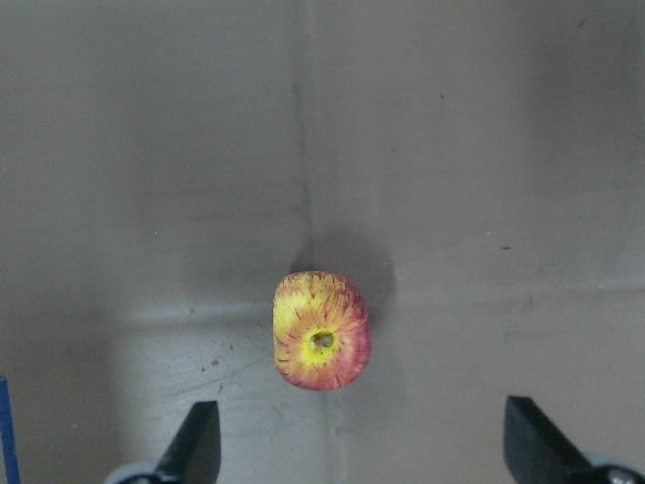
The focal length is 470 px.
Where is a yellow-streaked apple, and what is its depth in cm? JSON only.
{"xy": [320, 323], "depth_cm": 25.4}
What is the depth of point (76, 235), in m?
0.32
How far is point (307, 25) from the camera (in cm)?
30.2
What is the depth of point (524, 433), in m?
0.13
